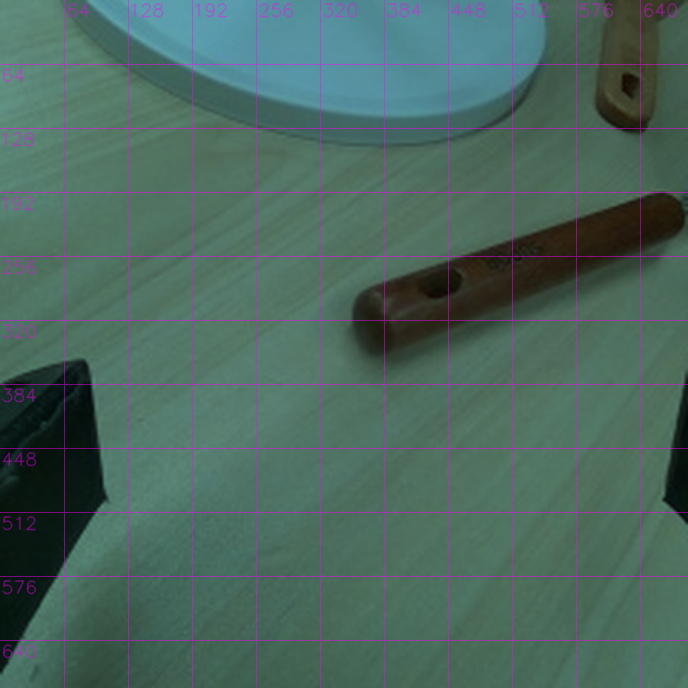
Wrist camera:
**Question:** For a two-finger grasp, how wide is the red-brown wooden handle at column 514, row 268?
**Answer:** 0.6 inches

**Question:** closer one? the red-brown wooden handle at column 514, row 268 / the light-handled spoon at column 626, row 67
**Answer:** the red-brown wooden handle

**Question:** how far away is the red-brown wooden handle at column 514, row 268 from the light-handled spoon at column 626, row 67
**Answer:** 6.3 inches

